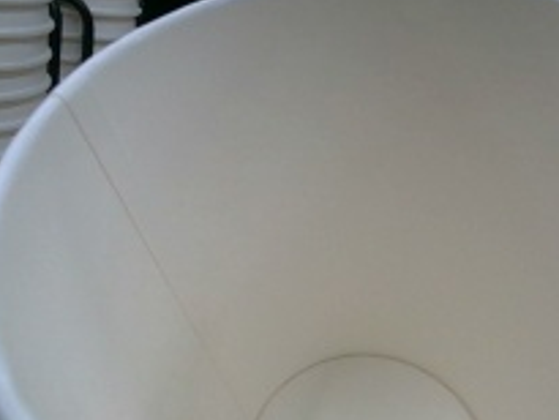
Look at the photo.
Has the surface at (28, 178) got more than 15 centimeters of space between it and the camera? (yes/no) no
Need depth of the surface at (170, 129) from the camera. 9.6 centimeters
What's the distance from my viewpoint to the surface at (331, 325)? 13.2 centimeters
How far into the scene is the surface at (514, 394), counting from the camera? 10.4 centimeters
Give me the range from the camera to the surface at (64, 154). 8.2 centimeters
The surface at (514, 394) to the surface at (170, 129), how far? 7.5 centimeters
